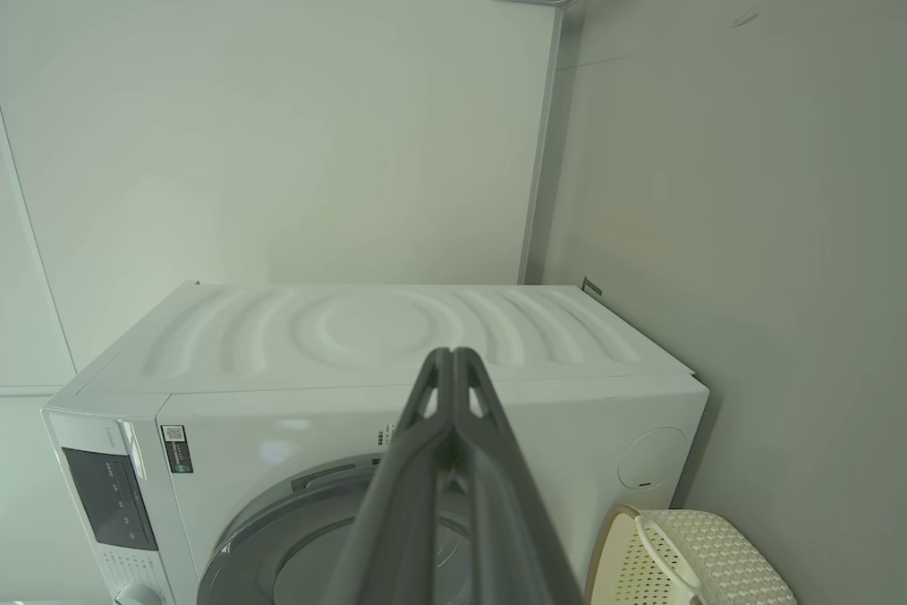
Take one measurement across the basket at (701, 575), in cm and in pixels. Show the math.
Physical size: about 22.4 cm
Opposite edges: (589, 575), (777, 575)
Apparent size = 777 - 589 = 188 px
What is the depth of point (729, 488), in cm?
54.8
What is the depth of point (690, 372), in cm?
61.6
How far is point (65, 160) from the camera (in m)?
0.902
